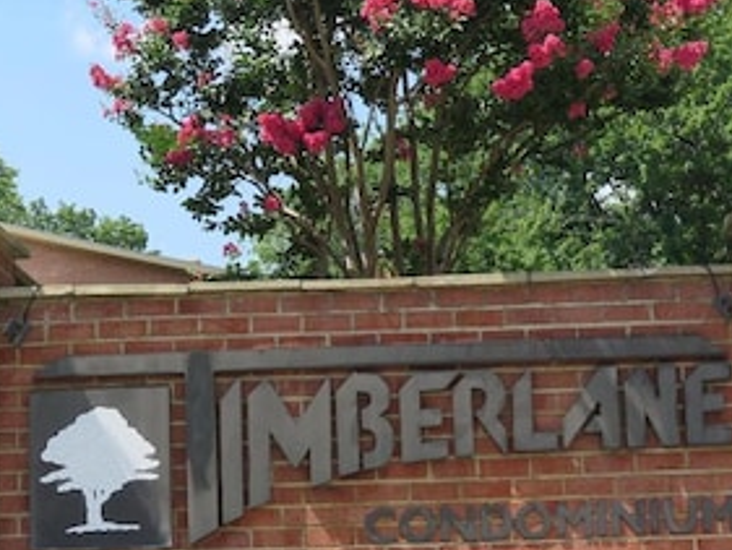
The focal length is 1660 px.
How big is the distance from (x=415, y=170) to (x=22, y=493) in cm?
493

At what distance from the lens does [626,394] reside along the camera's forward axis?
26.3 ft

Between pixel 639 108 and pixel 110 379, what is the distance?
206 inches

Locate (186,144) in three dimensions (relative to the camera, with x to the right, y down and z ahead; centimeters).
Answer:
(-132, -96, 1218)

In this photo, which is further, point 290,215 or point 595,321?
point 290,215

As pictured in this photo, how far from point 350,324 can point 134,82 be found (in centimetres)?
491

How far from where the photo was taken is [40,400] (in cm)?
804

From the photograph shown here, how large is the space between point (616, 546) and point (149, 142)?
19.5 feet

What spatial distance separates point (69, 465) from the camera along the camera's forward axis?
8.00 metres

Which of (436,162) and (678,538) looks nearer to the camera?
(678,538)

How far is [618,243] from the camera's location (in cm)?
3275

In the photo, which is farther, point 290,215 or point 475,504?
point 290,215

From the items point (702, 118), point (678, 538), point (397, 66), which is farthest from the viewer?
point (702, 118)

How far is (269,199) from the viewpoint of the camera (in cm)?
1248

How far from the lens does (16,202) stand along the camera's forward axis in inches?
2414

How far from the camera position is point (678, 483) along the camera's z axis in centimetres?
797

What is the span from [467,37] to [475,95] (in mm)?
967

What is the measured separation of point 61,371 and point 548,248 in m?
26.3

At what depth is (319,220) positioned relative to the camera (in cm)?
1271

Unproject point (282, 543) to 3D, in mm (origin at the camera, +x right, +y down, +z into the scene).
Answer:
(-400, 1287, 7942)

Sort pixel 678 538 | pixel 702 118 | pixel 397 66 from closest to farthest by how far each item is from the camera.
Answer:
pixel 678 538, pixel 397 66, pixel 702 118

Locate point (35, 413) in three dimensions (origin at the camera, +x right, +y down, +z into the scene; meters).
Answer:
(-1.60, 0.67, 8.02)

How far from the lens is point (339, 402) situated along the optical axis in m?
8.03
